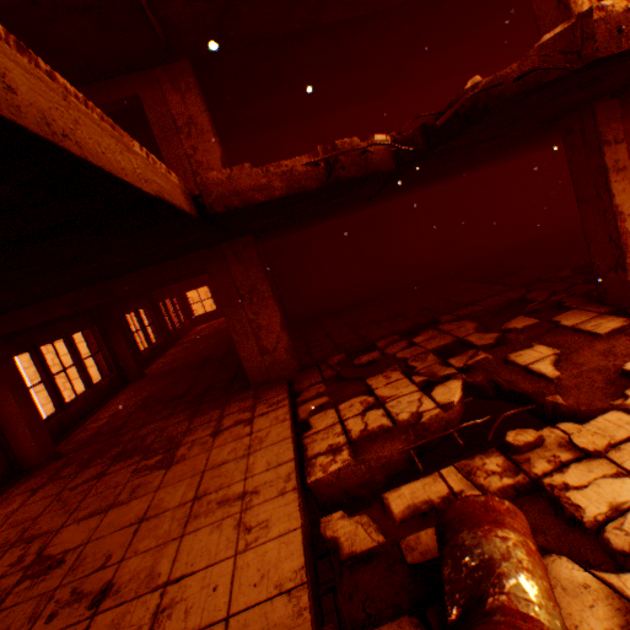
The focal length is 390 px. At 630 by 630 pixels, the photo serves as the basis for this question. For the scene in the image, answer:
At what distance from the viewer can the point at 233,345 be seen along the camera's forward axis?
12.4m

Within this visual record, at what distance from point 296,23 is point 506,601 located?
7887 millimetres

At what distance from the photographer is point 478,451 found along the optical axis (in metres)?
8.12

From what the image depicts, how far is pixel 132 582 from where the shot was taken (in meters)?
3.41

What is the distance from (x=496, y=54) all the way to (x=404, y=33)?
4844mm

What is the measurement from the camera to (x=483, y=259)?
12.1 metres

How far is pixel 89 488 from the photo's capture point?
18.5ft

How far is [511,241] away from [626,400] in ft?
35.1

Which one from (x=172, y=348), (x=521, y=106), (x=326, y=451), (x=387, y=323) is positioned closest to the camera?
(x=521, y=106)

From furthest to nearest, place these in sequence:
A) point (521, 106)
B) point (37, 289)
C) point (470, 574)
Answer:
point (37, 289), point (521, 106), point (470, 574)

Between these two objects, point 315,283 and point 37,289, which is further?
point 315,283

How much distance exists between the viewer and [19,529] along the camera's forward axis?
5.15m

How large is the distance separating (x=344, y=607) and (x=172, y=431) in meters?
4.73

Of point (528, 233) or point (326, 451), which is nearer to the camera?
point (326, 451)

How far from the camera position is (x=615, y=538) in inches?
89.4

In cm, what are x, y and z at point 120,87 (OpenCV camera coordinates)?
(-314, -371, 651)

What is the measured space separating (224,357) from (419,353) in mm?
6407

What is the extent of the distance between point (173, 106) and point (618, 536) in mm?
7706

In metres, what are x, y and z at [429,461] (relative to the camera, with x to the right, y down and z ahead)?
(2.48, 3.13, 8.42)

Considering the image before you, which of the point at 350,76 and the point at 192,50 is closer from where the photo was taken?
the point at 192,50

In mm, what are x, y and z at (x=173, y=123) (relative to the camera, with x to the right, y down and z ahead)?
(-2346, -3225, 6663)

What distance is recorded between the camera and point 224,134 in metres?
10.5

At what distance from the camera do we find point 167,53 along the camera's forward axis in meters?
6.50
